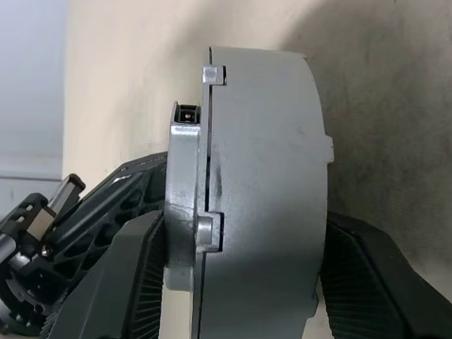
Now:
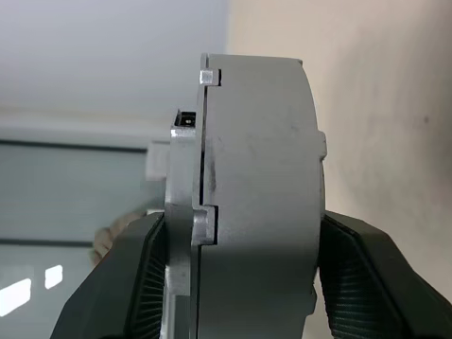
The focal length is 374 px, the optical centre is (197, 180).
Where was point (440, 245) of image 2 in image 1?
hidden
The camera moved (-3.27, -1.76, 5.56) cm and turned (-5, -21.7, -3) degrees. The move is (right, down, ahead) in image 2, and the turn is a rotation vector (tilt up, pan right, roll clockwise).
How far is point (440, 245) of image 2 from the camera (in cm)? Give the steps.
Match in image 1: hidden, so can't triangulate
Depth ≈ 15.0 cm
